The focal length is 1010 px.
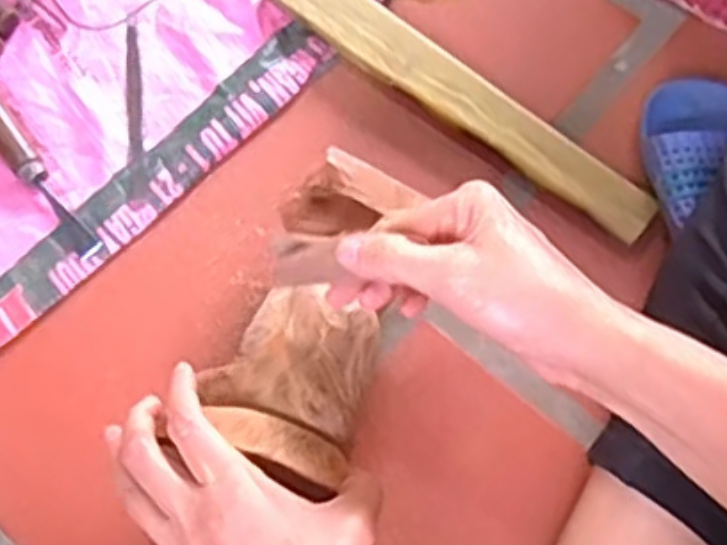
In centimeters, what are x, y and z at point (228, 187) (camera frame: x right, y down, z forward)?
(-8.3, -5.2, 61.6)

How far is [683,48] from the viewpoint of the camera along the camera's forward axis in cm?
64.6

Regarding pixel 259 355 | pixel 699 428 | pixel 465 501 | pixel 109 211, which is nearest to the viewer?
pixel 699 428

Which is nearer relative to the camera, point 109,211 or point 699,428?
point 699,428

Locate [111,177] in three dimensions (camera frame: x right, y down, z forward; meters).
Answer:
(-0.157, -0.060, 0.625)

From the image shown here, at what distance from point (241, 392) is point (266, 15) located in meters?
0.286

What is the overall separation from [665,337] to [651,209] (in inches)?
7.19

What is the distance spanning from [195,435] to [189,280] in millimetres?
165

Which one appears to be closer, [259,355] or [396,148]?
[259,355]

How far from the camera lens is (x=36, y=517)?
0.562 meters

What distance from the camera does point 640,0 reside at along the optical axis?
665mm

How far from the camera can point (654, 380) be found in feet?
1.388

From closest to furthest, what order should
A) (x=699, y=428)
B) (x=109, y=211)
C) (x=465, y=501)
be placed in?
(x=699, y=428)
(x=465, y=501)
(x=109, y=211)

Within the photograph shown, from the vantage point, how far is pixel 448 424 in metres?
0.566

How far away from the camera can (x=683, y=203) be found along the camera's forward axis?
1.869ft

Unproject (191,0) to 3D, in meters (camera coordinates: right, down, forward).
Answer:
(-0.115, -0.182, 0.664)

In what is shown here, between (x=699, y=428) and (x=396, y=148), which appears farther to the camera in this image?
(x=396, y=148)

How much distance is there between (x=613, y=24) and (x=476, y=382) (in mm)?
263

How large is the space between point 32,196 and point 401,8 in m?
0.267

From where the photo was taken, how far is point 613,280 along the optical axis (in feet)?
1.990

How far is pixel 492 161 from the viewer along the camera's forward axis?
621 mm

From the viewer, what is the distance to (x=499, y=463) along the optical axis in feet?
1.844

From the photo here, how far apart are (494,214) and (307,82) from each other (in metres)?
0.233
